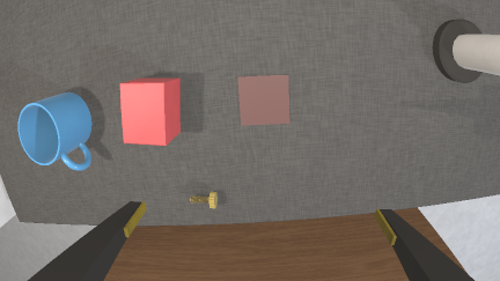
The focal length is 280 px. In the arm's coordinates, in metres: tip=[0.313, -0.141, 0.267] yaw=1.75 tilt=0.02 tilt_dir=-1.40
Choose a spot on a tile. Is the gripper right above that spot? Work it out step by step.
Tile: pixel (264, 100)
Spot straight below the gripper: (268, 106)
Offset right in the picture ≈ -0.006 m
Offset up in the picture ≈ 0.008 m
Picture right, in the arm's axes = (cos(yaw), sin(yaw)) = (cos(1.75), sin(1.75)) = (-0.178, 0.984)
Picture up, in the arm's axes = (-sin(yaw), cos(yaw)) = (-0.984, -0.178)
Move = offset right × picture right + offset up × picture up = -0.006 × (-0.178, 0.984) + 0.008 × (-0.984, -0.178) = (-0.007, -0.007) m
Target = tip + move = (0.313, -0.141) + (-0.007, -0.007) = (0.306, -0.148) m
Distance to move = √((-0.007)² + (-0.007)²) = 0.010 m
Lined up (within 0.02 m)? 0.010 < 0.02, so yes
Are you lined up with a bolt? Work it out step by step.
Bolt: pixel (207, 199)
Spot straight below the gripper: (268, 106)
Offset right in the picture ≈ -0.081 m
Offset up in the picture ≈ -0.131 m
Picture right, in the arm's axes = (cos(yaw), sin(yaw)) = (cos(1.75), sin(1.75)) = (-0.178, 0.984)
Picture up, in the arm's axes = (-sin(yaw), cos(yaw)) = (-0.984, -0.178)
Move = offset right × picture right + offset up × picture up = -0.081 × (-0.178, 0.984) + (-0.131) × (-0.984, -0.178) = (0.143, -0.056) m
Target = tip + move = (0.313, -0.141) + (0.143, -0.056) = (0.456, -0.197) m
Distance to move = √(0.143² + (-0.056)²) = 0.154 m
Lined up (within 0.02 m)? 0.154 ≥ 0.02, so no
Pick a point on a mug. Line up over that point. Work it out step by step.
Mug: pixel (44, 132)
Spot straight below the gripper: (268, 106)
Offset right in the picture ≈ -0.348 m
Offset up in the picture ≈ -0.029 m
Picture right, in the arm's axes = (cos(yaw), sin(yaw)) = (cos(1.75), sin(1.75)) = (-0.178, 0.984)
Picture up, in the arm's axes = (-sin(yaw), cos(yaw)) = (-0.984, -0.178)
Move = offset right × picture right + offset up × picture up = -0.348 × (-0.178, 0.984) + (-0.029) × (-0.984, -0.178) = (0.090, -0.337) m
Target = tip + move = (0.313, -0.141) + (0.090, -0.337) = (0.403, -0.478) m
Distance to move = √(0.090² + (-0.337)²) = 0.349 m
Already lined up (within 0.02 m)? 0.349 ≥ 0.02, so no
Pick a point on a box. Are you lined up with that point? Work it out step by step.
Box: pixel (151, 110)
Spot straight below the gripper: (268, 106)
Offset right in the picture ≈ -0.132 m
Offset up in the picture ≈ 0.005 m
Picture right, in the arm's axes = (cos(yaw), sin(yaw)) = (cos(1.75), sin(1.75)) = (-0.178, 0.984)
Picture up, in the arm's axes = (-sin(yaw), cos(yaw)) = (-0.984, -0.178)
Move = offset right × picture right + offset up × picture up = -0.132 × (-0.178, 0.984) + 0.005 × (-0.984, -0.178) = (0.019, -0.131) m
Target = tip + move = (0.313, -0.141) + (0.019, -0.131) = (0.332, -0.272) m
Distance to move = √(0.019² + (-0.131)²) = 0.132 m
Lined up (within 0.02 m)? 0.132 ≥ 0.02, so no
